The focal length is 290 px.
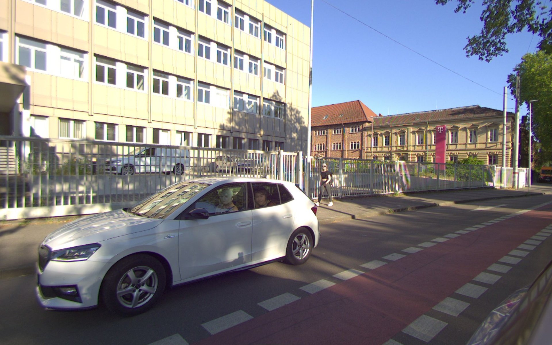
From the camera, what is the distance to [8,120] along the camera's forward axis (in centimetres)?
1954

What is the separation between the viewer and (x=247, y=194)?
13.7 ft

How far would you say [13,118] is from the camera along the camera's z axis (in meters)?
18.1

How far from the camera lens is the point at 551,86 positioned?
43462 millimetres

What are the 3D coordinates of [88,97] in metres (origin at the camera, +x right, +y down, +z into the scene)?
(-14.61, -5.51, 22.67)

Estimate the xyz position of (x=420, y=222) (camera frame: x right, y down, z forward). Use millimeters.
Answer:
(4436, 1526, 8563)

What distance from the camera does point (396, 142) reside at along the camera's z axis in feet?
186

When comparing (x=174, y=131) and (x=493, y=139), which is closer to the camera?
(x=174, y=131)

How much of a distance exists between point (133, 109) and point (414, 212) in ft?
77.7

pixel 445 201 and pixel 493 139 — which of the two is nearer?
pixel 445 201

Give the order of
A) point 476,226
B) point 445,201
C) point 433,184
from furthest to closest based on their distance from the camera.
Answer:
1. point 433,184
2. point 445,201
3. point 476,226

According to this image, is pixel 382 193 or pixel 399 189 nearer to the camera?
pixel 382 193

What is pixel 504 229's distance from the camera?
7397mm

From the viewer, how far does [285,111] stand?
3939 centimetres

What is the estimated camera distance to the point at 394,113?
2428 inches

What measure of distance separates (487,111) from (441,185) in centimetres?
3675

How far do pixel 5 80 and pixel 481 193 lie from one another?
26.3m

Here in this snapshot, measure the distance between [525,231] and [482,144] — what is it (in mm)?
48901

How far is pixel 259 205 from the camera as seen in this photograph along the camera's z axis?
4.87 metres

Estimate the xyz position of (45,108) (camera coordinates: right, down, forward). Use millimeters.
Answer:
(-16573, -4258, 20832)

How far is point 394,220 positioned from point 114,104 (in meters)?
24.0

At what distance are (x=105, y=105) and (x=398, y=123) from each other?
5061 centimetres

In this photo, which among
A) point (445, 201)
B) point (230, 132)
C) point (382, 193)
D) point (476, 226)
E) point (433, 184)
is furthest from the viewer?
point (230, 132)
